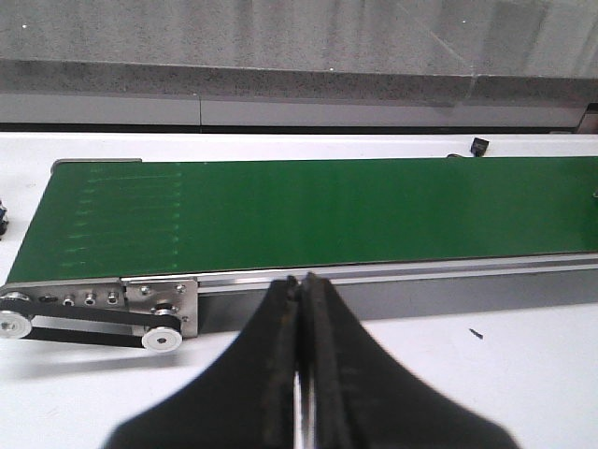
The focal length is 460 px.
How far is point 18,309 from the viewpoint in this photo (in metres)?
0.298

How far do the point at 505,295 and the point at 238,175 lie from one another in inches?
11.19

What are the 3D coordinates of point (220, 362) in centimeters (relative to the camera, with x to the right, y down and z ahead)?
(-1.3, 2.6, 7.5)

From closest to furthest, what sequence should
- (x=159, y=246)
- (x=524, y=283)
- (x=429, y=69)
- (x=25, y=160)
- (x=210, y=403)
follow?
(x=210, y=403) < (x=159, y=246) < (x=524, y=283) < (x=25, y=160) < (x=429, y=69)

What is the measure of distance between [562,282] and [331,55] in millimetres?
406

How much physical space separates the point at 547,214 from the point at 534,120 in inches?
13.48

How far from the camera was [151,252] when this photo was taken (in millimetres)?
352

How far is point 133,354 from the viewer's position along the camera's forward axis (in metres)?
0.360

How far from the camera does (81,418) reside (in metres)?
0.318

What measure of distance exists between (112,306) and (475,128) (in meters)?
0.588

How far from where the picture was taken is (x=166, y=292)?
33.9 centimetres

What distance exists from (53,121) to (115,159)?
0.710 feet

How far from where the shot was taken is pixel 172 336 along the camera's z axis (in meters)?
0.334

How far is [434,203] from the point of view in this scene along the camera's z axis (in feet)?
1.431

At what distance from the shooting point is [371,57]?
2.155 ft

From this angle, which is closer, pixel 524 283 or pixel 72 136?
pixel 524 283

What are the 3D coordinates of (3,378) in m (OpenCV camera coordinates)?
(-0.215, 0.126, 0.333)

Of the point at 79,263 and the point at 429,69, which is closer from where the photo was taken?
the point at 79,263

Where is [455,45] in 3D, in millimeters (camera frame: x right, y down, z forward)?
(250, -254, 739)

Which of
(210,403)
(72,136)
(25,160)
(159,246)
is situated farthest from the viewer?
(72,136)

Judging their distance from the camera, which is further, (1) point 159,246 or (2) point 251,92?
(2) point 251,92

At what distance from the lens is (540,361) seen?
0.392m

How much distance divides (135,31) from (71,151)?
0.650ft
